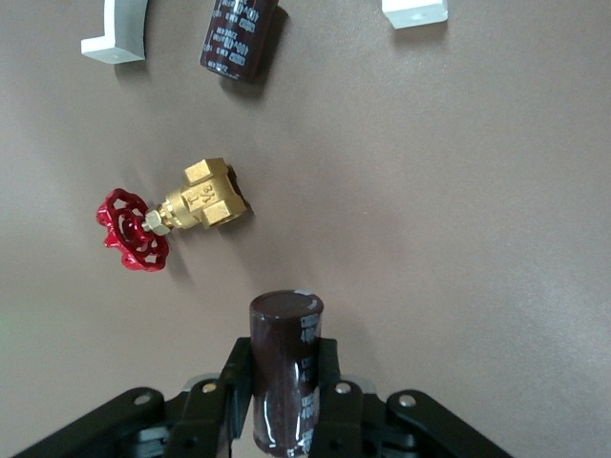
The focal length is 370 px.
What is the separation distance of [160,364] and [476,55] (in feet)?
0.89

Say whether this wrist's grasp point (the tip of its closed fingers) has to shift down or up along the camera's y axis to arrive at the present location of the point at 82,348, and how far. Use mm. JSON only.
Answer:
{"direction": "down", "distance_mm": 27}

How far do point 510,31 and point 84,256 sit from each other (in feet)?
0.97

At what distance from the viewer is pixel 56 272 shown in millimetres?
278

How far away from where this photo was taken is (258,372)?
0.14m

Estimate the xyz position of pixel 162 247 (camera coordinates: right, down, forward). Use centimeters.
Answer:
(-9.1, 0.9, 22.9)

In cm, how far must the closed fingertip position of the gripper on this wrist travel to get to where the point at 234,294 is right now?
8.2

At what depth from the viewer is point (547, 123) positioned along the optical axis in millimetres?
170

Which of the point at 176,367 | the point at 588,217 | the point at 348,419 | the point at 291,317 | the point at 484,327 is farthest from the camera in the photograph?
the point at 176,367

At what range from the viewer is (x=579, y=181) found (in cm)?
17.0

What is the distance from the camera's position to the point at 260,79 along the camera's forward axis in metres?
0.21

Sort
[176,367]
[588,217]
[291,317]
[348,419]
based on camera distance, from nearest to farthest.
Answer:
1. [348,419]
2. [291,317]
3. [588,217]
4. [176,367]

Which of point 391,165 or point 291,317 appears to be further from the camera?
point 391,165

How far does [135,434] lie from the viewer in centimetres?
10.2

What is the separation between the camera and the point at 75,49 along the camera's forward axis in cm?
24.2

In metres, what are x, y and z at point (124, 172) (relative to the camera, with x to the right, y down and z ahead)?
(-0.123, -0.041, 0.245)

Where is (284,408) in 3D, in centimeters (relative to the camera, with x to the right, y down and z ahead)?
(-0.9, 6.8, 14.3)

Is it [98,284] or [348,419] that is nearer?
[348,419]

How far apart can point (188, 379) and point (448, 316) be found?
0.18 m

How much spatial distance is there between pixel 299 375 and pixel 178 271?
13.4 cm

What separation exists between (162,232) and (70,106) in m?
0.12

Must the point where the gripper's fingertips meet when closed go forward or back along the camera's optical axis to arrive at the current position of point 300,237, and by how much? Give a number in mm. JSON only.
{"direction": "forward", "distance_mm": 51}

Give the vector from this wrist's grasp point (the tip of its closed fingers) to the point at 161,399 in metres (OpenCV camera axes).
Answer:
(-0.034, -0.012, -0.053)

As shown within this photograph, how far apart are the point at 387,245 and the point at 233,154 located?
0.342 ft

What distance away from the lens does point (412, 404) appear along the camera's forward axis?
107 mm

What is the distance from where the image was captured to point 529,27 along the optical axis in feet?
0.55

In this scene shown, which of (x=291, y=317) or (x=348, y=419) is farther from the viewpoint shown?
(x=291, y=317)
